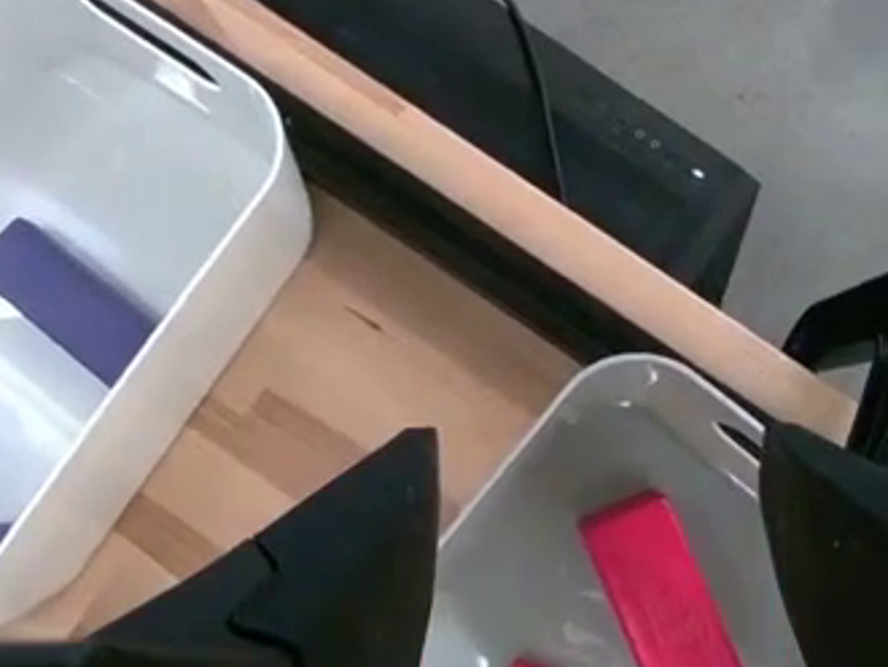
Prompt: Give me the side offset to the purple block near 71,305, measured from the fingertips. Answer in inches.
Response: left 6.6 inches

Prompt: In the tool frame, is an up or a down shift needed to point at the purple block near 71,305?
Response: down

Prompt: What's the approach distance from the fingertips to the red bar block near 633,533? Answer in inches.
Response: approx. 5.5 inches

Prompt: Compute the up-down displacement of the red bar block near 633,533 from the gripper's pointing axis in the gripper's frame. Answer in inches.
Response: down 4.2 inches

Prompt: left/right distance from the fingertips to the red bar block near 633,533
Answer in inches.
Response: right 0.9 inches

